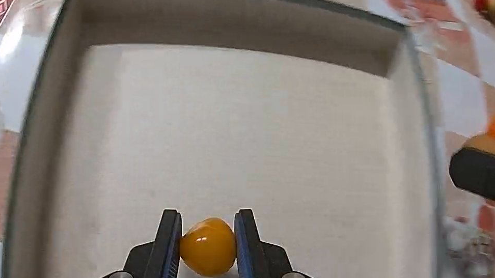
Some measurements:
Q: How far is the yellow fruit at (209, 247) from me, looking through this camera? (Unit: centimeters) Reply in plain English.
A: The yellow fruit at (209, 247) appears at a camera distance of 11.6 cm.
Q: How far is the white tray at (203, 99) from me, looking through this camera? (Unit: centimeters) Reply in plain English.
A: The white tray at (203, 99) appears at a camera distance of 17.4 cm.
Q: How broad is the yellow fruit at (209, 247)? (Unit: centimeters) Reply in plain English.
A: A gripper closing on the yellow fruit at (209, 247) needs an opening of about 2.2 cm.
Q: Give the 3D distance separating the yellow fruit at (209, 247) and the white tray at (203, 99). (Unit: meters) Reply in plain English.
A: A string stretched from the yellow fruit at (209, 247) to the white tray at (203, 99) would measure 0.085 m.
